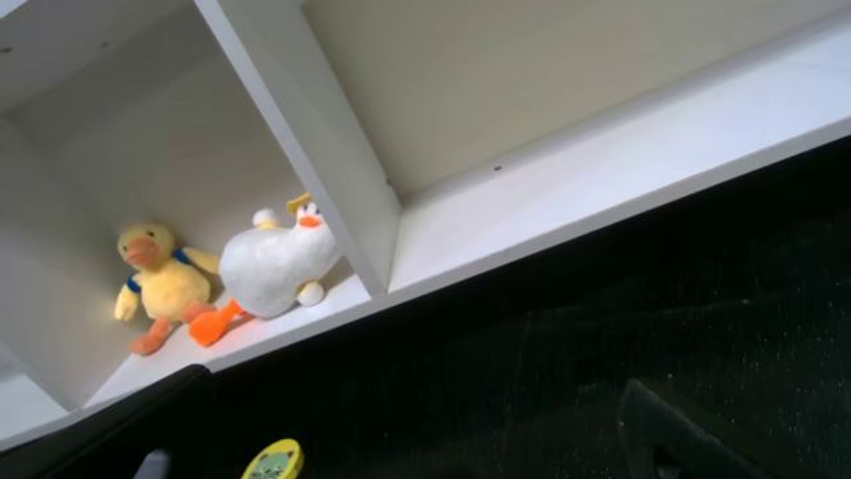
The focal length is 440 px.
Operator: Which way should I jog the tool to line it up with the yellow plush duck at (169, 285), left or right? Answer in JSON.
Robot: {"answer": "left"}
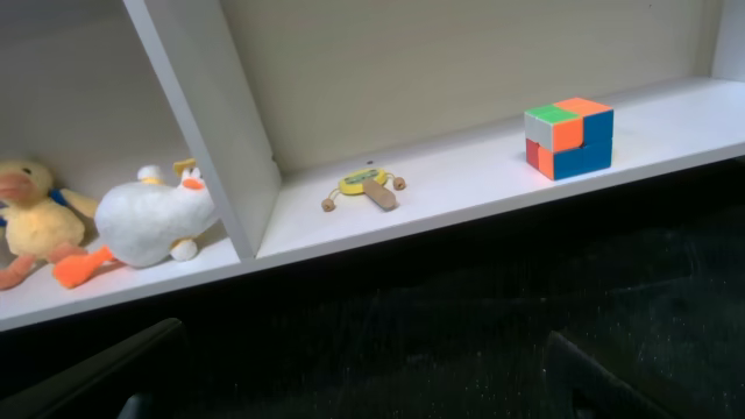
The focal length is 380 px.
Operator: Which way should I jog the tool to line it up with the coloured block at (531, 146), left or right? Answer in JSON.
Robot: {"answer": "right"}
